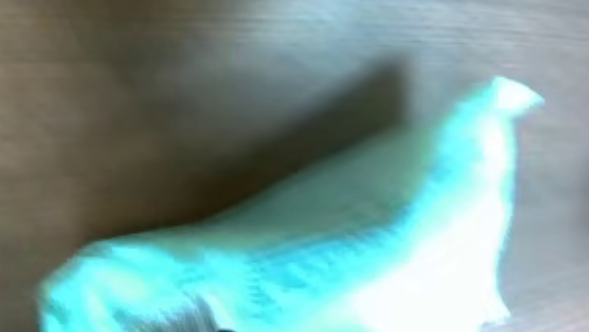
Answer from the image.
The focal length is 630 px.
1. Now determine: point (562,141) or point (232,304), which is farther from the camera?
[a] point (232,304) [b] point (562,141)
b
2. Checking: how far is point (101,236) from my camera right now?
[a] 13.1 cm [b] 8.3 cm
a
3. If I'm looking through this camera, how far away is point (165,300)?
[a] 11.2 cm [b] 7.6 cm
a
4. Out of point (87,53) and point (391,132), which one is the farther away?
[a] point (87,53) [b] point (391,132)
b
5. What's the depth to point (132,166)?
[a] 27.1 cm [b] 12.9 cm
b
